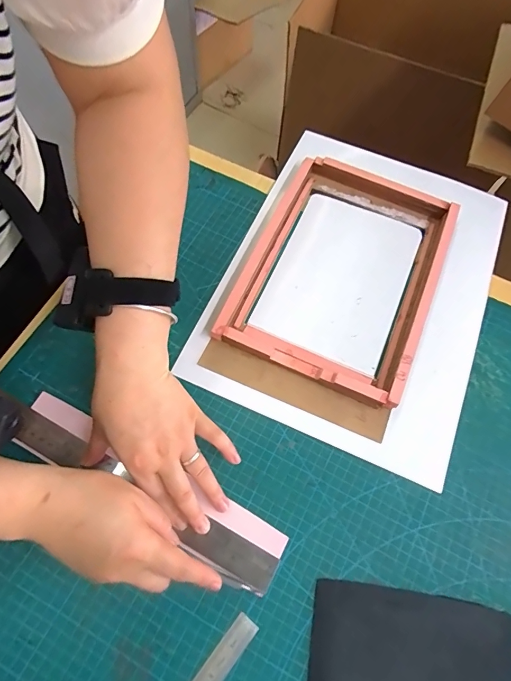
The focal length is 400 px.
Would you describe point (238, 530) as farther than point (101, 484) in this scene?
Yes

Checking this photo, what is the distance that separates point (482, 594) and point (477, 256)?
0.374 meters

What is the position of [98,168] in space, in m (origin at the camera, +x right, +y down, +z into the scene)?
(-0.112, -0.122, 0.287)

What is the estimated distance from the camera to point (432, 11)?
1.083m

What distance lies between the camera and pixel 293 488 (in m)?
0.387

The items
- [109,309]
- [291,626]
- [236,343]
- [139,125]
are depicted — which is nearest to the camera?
[139,125]

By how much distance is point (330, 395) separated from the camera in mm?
426

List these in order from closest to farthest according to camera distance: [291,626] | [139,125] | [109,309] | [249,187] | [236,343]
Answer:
[139,125], [109,309], [291,626], [236,343], [249,187]

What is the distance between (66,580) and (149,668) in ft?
0.326

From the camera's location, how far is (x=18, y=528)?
0.907 ft

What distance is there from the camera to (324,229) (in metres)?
0.550

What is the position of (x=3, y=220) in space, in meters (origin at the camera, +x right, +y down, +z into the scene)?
(-0.235, -0.112, 0.377)

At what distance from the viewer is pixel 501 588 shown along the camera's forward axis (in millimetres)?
361

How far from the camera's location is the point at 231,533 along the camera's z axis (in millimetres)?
367

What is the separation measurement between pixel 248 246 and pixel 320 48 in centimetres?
77.2

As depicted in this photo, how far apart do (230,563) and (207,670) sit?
7.8 centimetres

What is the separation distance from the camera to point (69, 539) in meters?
0.281

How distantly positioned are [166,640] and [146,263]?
309 mm

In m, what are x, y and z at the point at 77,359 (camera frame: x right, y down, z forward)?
(-0.189, 0.020, 0.429)

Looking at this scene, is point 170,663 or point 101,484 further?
point 170,663

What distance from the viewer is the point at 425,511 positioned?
38.5 centimetres

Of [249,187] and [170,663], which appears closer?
[170,663]

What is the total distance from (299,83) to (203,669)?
1220mm
